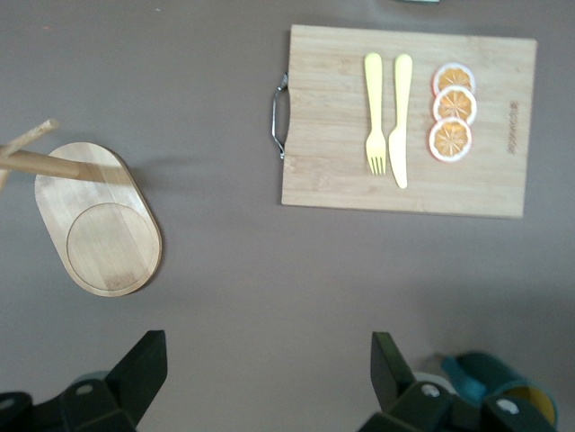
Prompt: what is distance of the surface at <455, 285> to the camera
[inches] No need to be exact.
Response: 19 inches

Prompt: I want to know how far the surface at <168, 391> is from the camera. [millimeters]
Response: 489 millimeters

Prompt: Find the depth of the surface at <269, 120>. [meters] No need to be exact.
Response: 0.48 meters

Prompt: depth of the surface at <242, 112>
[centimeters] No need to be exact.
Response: 48 centimeters

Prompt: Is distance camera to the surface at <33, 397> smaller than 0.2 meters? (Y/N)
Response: N

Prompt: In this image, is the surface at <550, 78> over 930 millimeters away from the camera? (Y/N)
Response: N

